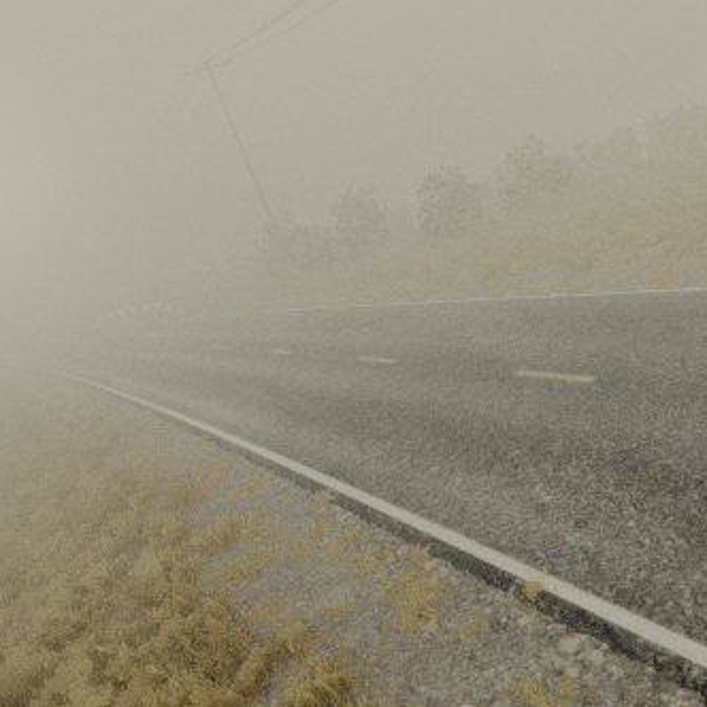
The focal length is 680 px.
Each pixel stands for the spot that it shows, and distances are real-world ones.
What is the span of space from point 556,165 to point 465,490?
2179cm

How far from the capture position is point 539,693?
5.52m

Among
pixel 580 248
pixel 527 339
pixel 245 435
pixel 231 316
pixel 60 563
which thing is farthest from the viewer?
pixel 231 316

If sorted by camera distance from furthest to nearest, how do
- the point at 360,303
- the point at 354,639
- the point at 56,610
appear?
the point at 360,303
the point at 56,610
the point at 354,639

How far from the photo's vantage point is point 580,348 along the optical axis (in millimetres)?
11535

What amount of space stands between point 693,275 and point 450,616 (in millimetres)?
9682

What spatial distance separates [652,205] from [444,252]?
824 cm

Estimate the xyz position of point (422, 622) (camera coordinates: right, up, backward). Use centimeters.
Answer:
(75, -286, -700)

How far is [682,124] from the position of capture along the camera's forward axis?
26.1 m

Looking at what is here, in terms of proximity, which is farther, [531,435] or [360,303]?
[360,303]

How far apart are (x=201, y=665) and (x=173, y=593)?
4.20 feet

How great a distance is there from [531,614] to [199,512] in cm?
772

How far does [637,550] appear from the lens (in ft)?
20.8

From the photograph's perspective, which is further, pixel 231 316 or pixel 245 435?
pixel 231 316

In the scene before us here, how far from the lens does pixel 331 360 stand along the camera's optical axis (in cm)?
1768

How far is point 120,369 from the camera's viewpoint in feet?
106

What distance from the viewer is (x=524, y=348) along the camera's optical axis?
12.7 m

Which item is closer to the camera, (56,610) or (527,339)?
(56,610)

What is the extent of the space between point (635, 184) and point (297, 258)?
2086 centimetres

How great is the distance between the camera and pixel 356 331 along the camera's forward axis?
1971 cm
